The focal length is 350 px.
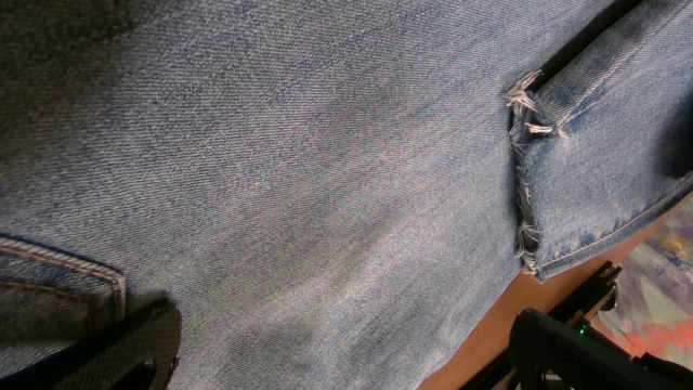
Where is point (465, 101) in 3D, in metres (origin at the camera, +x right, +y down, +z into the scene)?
(0.041, -0.033, 0.123)

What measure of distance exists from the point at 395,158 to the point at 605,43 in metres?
0.10

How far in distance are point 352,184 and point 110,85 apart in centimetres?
6.8

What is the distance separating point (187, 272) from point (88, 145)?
0.04m

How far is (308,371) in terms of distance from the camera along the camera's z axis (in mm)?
150

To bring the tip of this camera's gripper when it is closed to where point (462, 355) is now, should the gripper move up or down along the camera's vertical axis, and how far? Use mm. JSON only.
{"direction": "down", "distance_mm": 104}

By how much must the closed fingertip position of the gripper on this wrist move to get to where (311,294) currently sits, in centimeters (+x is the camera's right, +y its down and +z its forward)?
(-1.3, 0.2, 3.4)

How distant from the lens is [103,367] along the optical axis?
66 millimetres

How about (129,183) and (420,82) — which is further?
(420,82)

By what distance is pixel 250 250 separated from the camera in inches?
4.03

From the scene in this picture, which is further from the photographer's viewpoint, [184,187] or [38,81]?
[184,187]

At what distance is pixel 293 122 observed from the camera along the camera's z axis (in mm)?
89

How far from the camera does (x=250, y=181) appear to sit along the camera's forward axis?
0.296 ft

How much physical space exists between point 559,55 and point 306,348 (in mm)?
158

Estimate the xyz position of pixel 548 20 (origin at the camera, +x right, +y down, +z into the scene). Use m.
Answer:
(0.073, -0.064, 0.126)

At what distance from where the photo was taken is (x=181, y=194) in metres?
0.08

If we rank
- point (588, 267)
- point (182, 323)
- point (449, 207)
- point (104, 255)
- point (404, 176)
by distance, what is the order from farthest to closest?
1. point (588, 267)
2. point (449, 207)
3. point (404, 176)
4. point (182, 323)
5. point (104, 255)

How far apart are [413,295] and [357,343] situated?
0.04 m

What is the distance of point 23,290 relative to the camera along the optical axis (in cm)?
7.3

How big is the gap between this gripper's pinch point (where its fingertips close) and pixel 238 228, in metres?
0.04

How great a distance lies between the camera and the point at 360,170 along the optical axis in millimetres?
111

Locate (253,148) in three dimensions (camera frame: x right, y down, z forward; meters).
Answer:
(-0.023, -0.012, 0.086)

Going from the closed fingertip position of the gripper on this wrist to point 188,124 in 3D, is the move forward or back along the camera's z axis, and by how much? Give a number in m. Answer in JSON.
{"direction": "back", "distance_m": 0.020}

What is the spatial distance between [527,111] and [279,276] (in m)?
0.12

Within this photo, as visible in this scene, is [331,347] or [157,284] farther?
[331,347]

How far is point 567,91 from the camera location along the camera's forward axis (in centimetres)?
13.6

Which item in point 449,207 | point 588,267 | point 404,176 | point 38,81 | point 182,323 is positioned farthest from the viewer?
point 588,267
